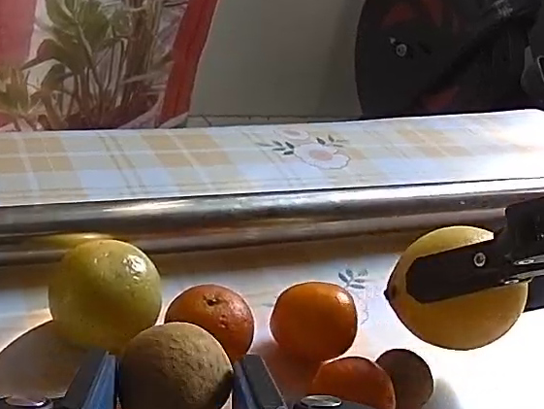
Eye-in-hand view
**Question:** Determine the physical width of the orange at pixel (x=315, y=313). Measure in millimetres. No need to be exact.
**Answer:** 38

**Question:** Out of the exercise bike at pixel (x=461, y=28) and the brown fruit at pixel (x=175, y=370), which one is the farther away?
**Answer:** exercise bike

